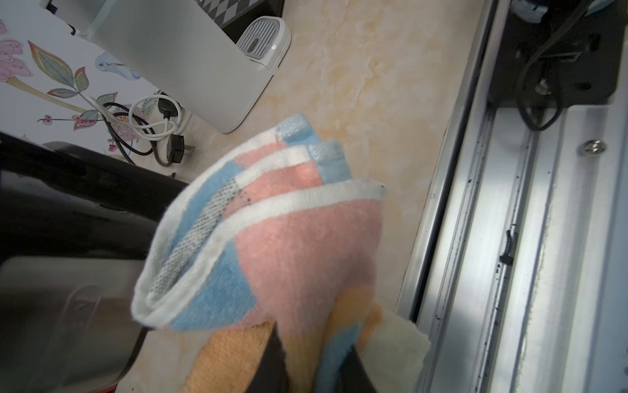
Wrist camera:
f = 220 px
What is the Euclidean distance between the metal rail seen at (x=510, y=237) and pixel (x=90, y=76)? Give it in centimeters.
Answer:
about 81.3 centimeters
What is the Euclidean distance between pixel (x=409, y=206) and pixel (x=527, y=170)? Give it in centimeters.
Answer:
about 8.7 centimeters
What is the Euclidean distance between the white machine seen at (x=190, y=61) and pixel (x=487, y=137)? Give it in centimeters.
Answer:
about 34.2 centimeters
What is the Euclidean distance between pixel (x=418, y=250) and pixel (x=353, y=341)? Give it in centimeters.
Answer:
about 14.7 centimeters
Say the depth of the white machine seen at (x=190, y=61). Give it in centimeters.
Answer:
about 28.5 centimeters
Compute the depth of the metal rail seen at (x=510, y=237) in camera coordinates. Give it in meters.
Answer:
about 0.162 meters
